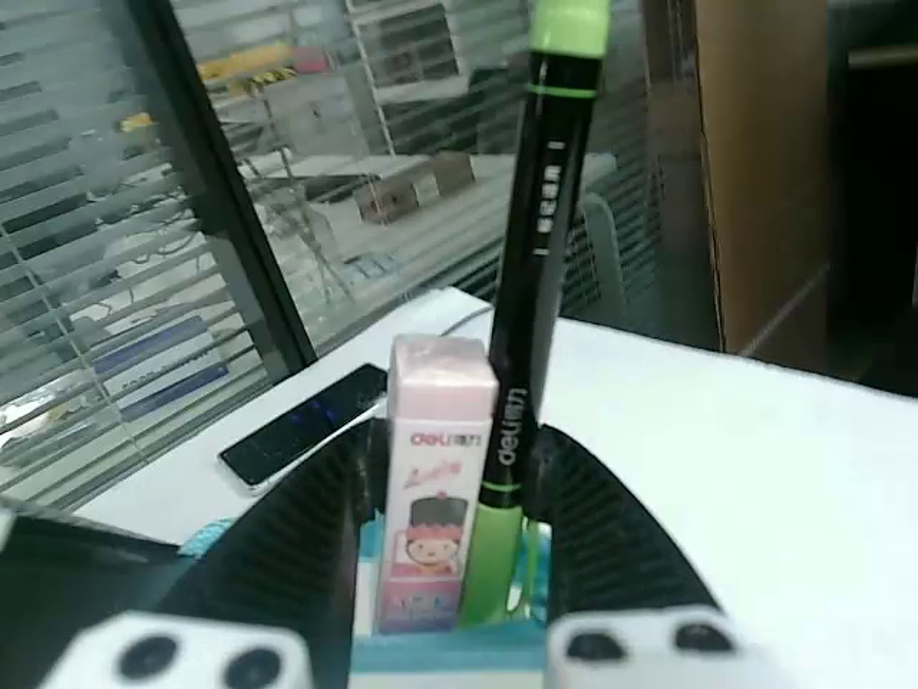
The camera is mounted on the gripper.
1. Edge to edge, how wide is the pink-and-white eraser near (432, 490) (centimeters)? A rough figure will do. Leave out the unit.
2
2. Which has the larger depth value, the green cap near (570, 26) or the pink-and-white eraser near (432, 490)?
pink-and-white eraser
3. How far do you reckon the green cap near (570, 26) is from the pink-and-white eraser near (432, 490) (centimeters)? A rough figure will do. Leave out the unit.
9
